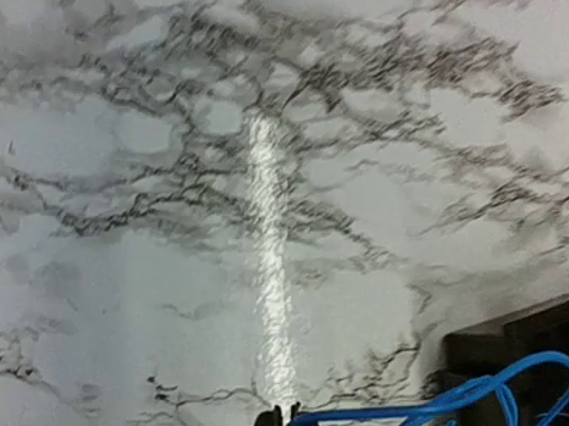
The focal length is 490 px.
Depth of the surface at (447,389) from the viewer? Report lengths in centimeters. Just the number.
25
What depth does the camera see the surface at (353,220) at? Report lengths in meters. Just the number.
0.27
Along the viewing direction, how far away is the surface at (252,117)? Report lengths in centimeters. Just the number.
27
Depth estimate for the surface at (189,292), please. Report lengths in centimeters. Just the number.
24
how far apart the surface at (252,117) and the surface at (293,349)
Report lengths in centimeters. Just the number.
13
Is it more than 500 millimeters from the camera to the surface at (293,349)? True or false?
false
